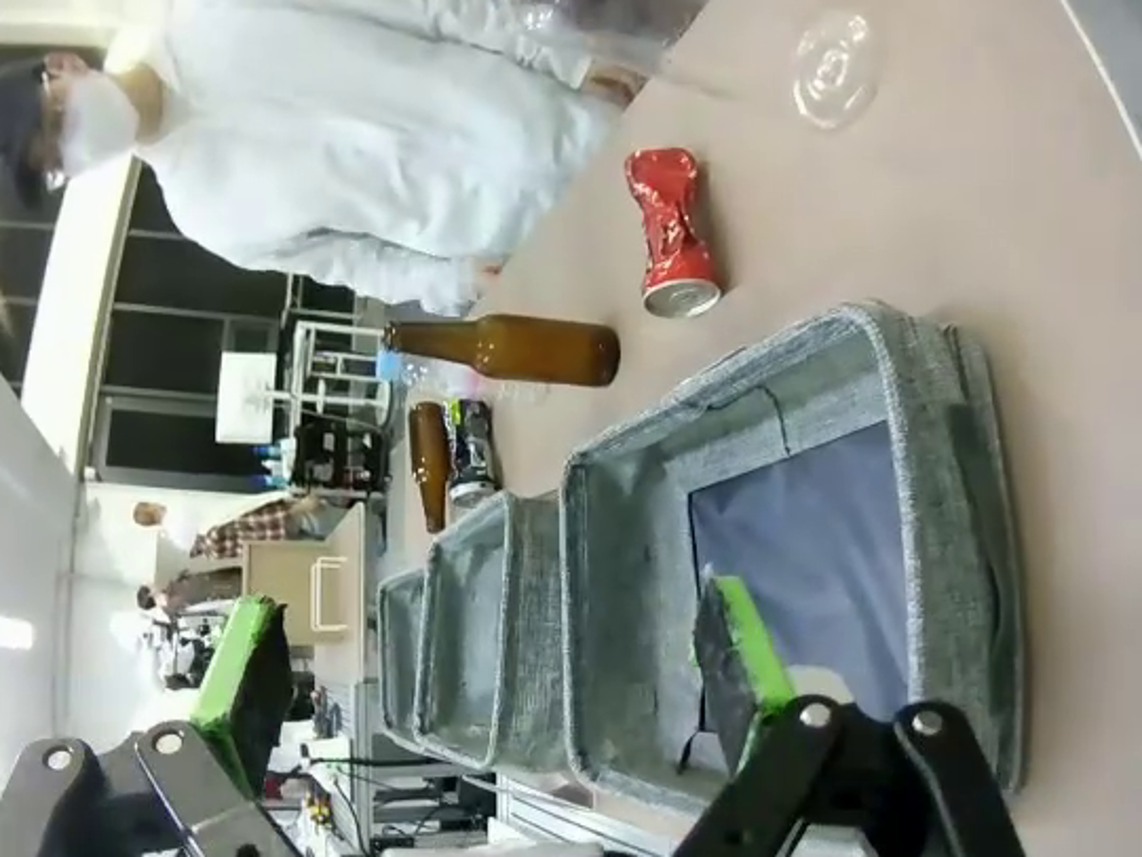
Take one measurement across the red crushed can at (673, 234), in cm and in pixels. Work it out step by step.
Real size ≈ 12.2 cm
Opposite edges: (661, 147), (685, 315)
Apparent size = sqrt((685 - 661)^2 + (315 - 147)^2) = 170 px
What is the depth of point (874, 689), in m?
0.321
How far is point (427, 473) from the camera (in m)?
1.063
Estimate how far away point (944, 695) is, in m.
0.225
